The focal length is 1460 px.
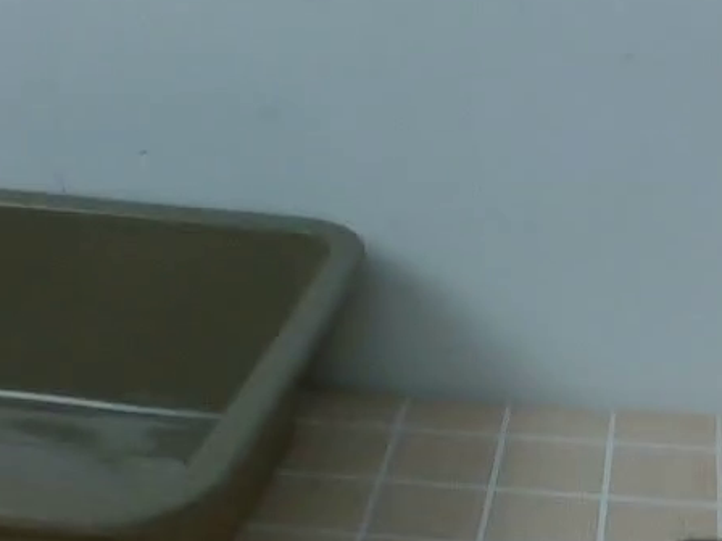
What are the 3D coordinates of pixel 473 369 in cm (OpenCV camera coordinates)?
(5.2, 4.6, 67.5)

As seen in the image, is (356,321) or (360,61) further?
(356,321)

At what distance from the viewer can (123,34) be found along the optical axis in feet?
2.09

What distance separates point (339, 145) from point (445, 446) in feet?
0.46

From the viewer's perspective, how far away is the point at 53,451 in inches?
25.42

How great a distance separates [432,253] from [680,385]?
0.422ft

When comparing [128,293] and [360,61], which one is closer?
[360,61]

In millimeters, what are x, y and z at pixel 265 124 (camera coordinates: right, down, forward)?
(-41, -63, 641)

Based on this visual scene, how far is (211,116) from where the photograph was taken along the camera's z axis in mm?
645

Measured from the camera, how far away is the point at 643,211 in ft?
2.04

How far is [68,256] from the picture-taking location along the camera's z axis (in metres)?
0.66

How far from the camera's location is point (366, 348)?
68.2cm

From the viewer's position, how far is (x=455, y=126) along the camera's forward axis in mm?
623

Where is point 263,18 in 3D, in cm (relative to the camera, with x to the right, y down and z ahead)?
(-4.1, -10.6, 62.0)

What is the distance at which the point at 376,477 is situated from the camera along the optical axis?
0.62 meters

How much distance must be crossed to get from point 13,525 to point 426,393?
266mm

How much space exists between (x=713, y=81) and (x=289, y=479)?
0.801 ft

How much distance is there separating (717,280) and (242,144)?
0.712 ft

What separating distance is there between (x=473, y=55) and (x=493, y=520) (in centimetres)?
19.3

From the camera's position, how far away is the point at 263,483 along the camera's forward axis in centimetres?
60.7

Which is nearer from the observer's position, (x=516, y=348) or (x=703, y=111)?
(x=703, y=111)
